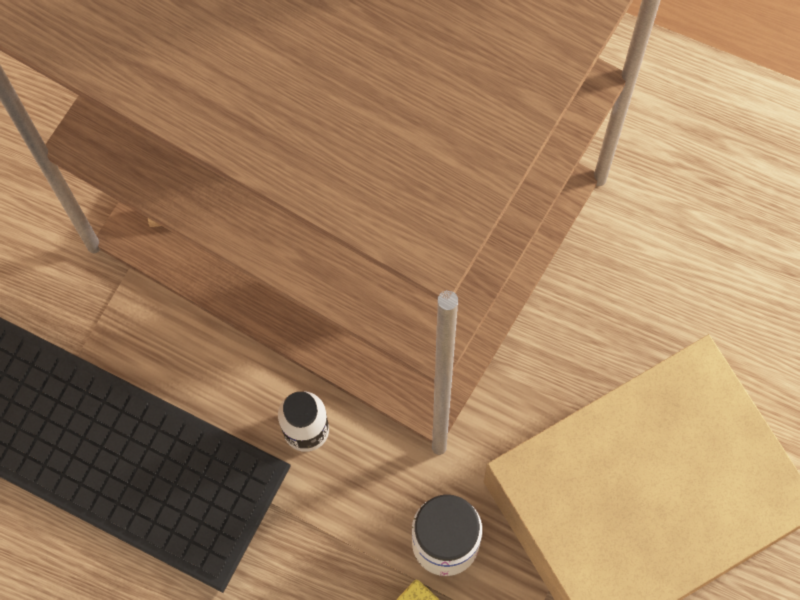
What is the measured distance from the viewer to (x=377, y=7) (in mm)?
1284

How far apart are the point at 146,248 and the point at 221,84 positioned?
0.518m

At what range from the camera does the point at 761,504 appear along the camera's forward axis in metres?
1.614

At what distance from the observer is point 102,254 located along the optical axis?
5.845 feet

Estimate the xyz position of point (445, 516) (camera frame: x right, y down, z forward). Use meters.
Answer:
(0.039, 0.185, 1.606)

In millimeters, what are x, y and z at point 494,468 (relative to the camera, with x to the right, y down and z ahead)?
(82, 146, 1625)

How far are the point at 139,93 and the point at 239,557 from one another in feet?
1.842

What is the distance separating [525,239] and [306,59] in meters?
0.303

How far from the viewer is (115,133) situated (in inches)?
60.18

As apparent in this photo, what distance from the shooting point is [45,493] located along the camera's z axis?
67.12 inches

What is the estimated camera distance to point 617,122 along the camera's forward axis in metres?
1.626

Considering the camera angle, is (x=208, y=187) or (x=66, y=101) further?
(x=66, y=101)

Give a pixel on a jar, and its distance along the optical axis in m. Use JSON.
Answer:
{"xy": [446, 535], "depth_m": 1.602}

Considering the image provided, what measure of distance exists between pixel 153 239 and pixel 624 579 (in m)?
0.542

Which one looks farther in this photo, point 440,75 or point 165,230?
point 165,230

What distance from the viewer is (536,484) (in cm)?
162.1

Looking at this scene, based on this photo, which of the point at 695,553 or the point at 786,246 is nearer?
the point at 695,553

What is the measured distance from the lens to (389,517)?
1710mm
